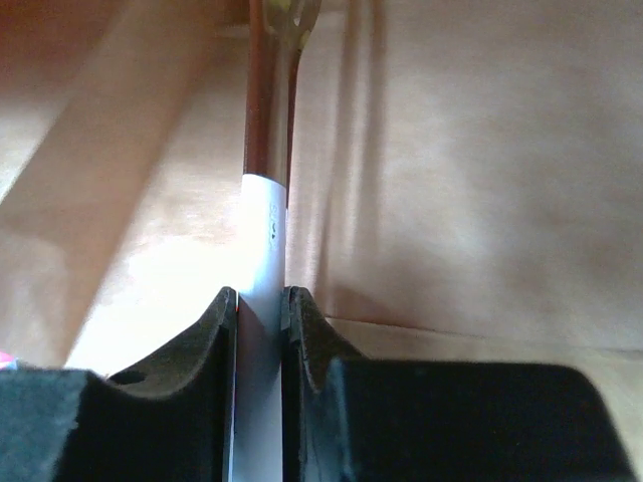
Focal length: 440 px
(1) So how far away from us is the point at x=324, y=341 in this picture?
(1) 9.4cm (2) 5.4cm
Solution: 1
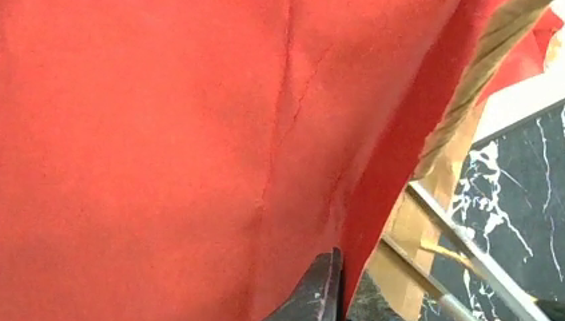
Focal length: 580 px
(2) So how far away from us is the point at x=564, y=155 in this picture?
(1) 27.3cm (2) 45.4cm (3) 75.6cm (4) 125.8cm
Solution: 2
